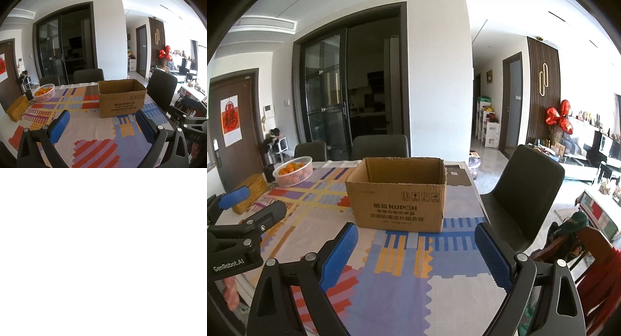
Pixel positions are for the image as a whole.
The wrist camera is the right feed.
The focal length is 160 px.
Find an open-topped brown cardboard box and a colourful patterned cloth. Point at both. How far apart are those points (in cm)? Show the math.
Open-topped brown cardboard box: pixel (398, 197), depth: about 34.5 cm
Colourful patterned cloth: pixel (404, 271), depth: about 29.9 cm
Difference across the image: about 16.0 cm
Depth difference = 34.5 - 29.9 = 4.6 cm
Straight-line distance = sqrt(difference across the image^2 + depth difference^2) = sqrt(16.0^2 + 4.6^2) = 16.6 cm
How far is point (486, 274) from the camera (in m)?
0.28
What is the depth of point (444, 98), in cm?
132.8
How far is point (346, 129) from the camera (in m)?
1.68
